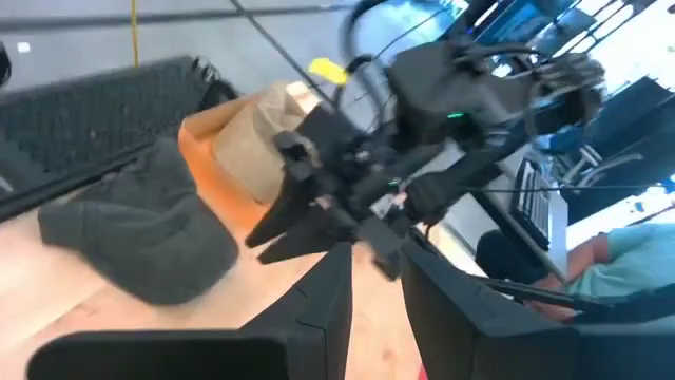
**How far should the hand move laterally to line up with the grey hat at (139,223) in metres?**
0.23 to the left

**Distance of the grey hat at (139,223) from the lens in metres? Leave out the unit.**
0.38

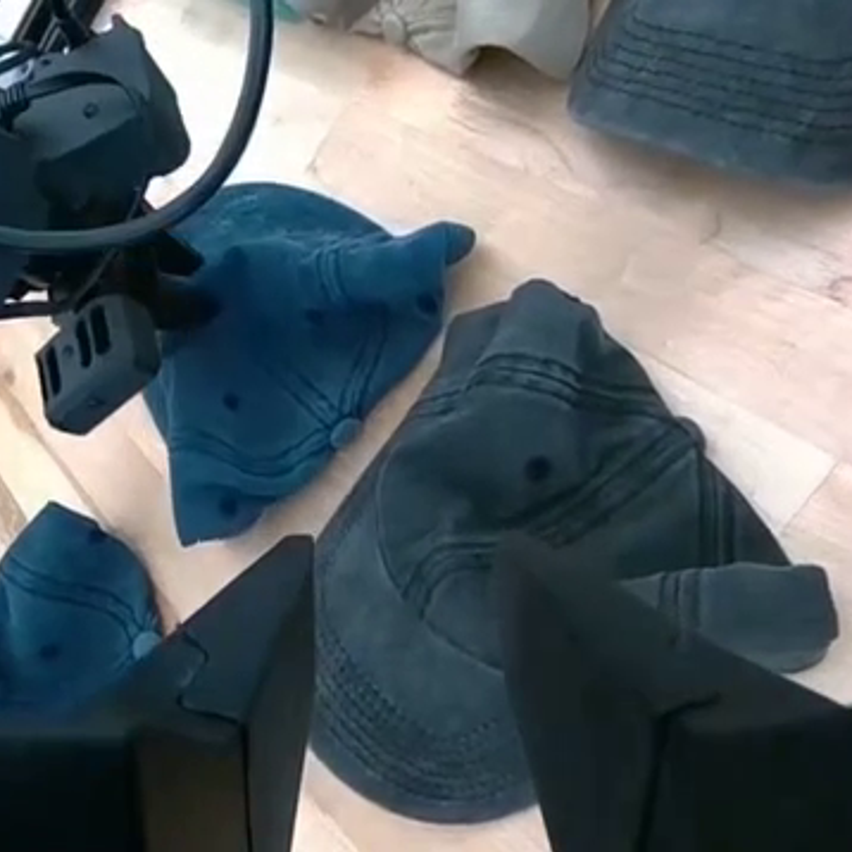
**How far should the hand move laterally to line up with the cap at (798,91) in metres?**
0.15 to the right

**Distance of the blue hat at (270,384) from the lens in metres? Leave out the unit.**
0.38

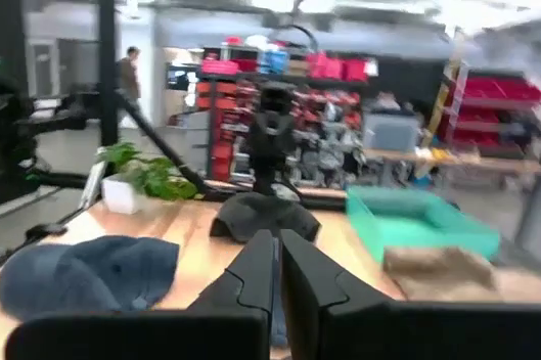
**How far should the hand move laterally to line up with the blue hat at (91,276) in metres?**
0.16 to the left

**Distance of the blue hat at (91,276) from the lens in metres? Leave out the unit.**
0.34

